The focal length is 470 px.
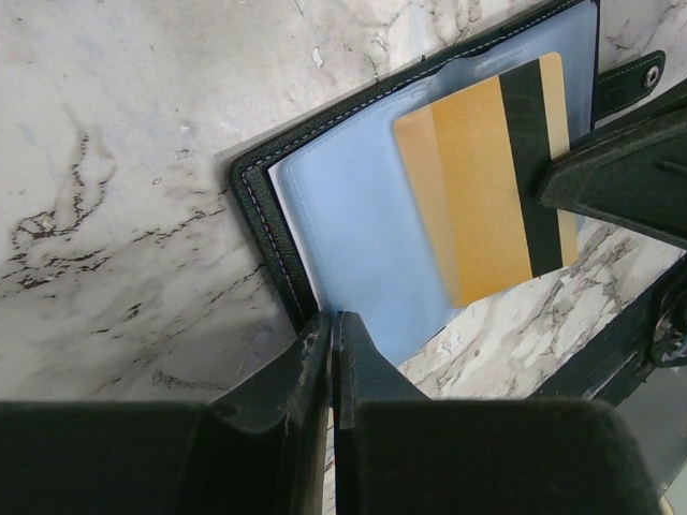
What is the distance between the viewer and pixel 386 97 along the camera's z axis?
0.439ft

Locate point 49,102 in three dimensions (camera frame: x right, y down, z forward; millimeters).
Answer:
(-57, -30, 92)

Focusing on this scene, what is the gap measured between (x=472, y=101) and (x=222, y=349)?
0.10 m

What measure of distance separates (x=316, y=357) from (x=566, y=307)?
215 millimetres

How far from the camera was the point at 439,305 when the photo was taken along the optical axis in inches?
6.88

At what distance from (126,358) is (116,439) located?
97 mm

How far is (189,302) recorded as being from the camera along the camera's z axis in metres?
0.12

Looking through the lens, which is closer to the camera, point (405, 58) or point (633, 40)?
point (405, 58)

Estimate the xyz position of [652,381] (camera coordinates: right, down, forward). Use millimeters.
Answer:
(304, 122, 441)

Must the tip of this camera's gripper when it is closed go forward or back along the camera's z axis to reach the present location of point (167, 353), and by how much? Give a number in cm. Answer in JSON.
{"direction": "back", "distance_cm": 2.2}

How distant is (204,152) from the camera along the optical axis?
0.373 ft

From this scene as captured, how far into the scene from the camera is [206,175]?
0.380 feet

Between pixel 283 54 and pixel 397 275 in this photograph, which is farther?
pixel 397 275

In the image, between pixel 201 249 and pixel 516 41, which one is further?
pixel 516 41

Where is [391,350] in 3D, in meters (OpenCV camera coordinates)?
(0.017, 0.034, 0.167)

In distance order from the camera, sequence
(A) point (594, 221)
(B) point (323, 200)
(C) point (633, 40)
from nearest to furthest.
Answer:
1. (B) point (323, 200)
2. (C) point (633, 40)
3. (A) point (594, 221)

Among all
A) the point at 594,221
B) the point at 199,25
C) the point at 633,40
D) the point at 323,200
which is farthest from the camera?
the point at 594,221

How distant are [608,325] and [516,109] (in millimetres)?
245

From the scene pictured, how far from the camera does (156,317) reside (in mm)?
121

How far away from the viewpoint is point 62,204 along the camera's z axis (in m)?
0.10

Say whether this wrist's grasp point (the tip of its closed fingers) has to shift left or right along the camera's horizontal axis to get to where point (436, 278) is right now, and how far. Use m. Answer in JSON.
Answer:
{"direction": "right", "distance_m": 0.036}

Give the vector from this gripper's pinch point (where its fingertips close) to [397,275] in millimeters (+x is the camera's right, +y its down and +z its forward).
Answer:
(20, -15, 8)

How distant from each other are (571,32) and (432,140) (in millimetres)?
71

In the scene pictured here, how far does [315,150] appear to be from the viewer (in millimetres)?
126

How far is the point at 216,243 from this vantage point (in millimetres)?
124

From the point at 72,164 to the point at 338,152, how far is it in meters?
0.06

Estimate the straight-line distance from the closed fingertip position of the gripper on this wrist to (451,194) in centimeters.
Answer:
5.6
